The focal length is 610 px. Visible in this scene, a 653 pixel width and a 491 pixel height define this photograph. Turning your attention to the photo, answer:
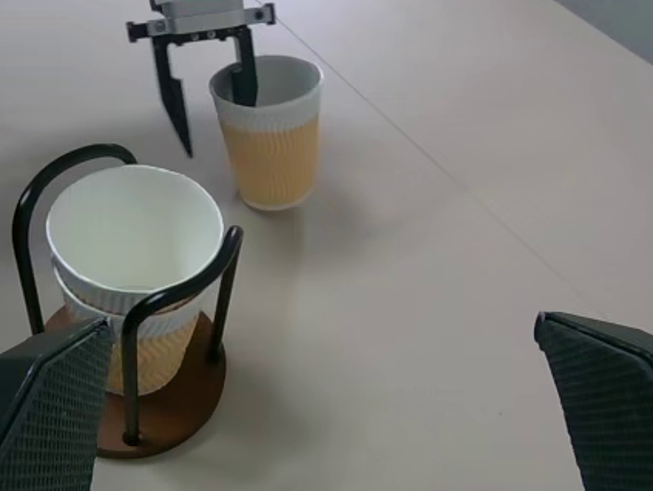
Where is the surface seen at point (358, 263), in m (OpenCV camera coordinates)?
(0.021, 0.013, 0.420)

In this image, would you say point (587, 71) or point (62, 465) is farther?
point (587, 71)

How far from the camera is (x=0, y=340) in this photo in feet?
1.04

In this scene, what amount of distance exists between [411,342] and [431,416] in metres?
0.05

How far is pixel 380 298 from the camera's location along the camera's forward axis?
405 mm

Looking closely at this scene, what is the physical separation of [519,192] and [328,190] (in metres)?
0.17

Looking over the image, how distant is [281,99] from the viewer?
41.4 cm

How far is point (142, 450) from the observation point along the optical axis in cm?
29.3

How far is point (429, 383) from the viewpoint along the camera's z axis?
0.37 meters

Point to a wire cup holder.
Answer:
(131,355)

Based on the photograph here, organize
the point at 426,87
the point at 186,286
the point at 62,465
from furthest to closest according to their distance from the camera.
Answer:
1. the point at 426,87
2. the point at 186,286
3. the point at 62,465

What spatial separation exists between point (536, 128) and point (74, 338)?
562 millimetres

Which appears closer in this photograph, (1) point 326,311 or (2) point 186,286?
(2) point 186,286

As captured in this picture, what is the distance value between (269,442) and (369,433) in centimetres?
5.8

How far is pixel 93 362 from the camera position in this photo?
3.56 inches

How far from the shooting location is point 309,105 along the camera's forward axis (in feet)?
1.23

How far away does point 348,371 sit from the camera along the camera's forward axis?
0.36 meters

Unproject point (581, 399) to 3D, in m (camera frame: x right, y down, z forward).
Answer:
(0.038, 0.023, 0.094)
